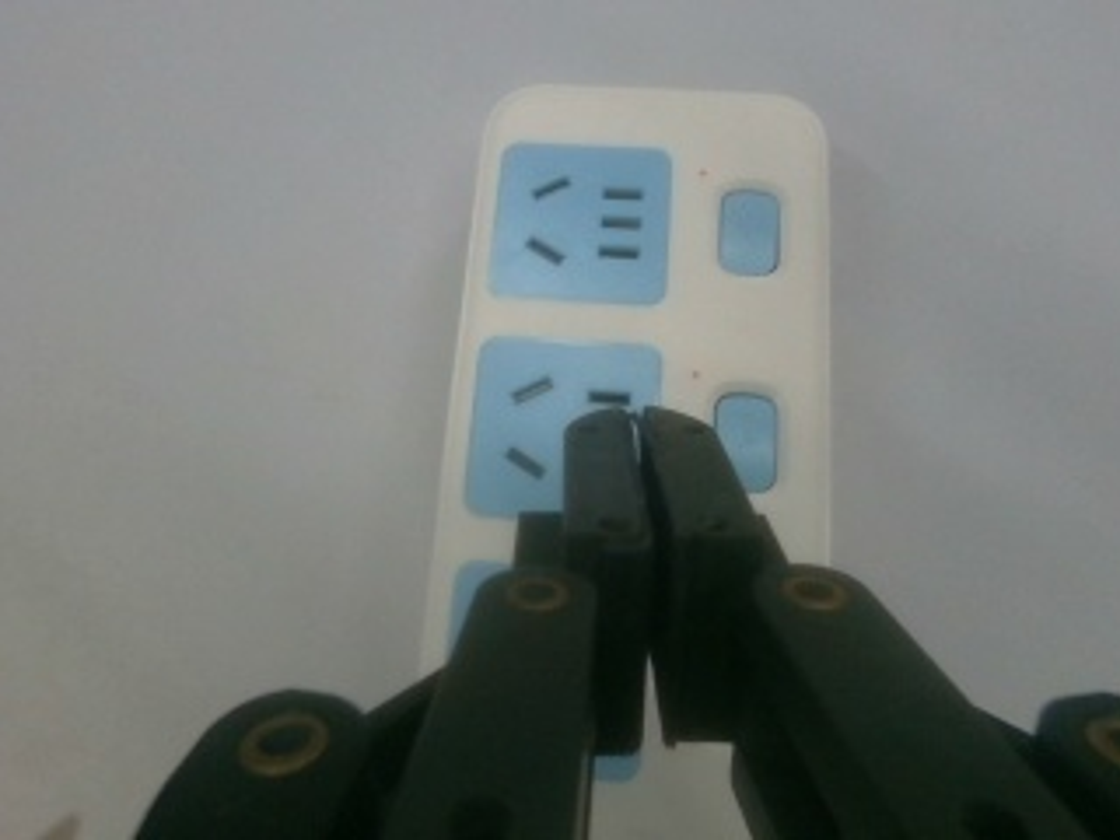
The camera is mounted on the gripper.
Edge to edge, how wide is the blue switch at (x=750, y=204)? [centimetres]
1.2 centimetres.

